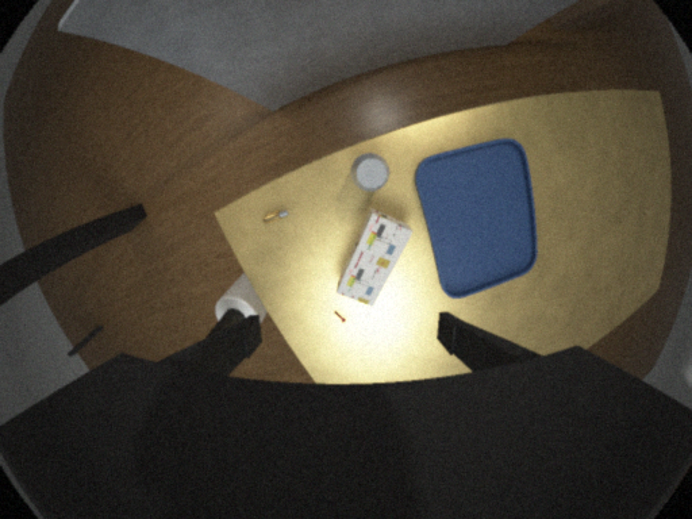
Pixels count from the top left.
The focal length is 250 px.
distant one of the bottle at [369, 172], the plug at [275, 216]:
The plug.
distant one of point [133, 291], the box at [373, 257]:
Point [133, 291].
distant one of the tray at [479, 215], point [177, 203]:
Point [177, 203].
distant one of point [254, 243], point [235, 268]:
Point [235, 268].
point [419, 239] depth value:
367 millimetres.
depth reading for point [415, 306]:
411 millimetres.
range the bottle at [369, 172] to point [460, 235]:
201 millimetres.
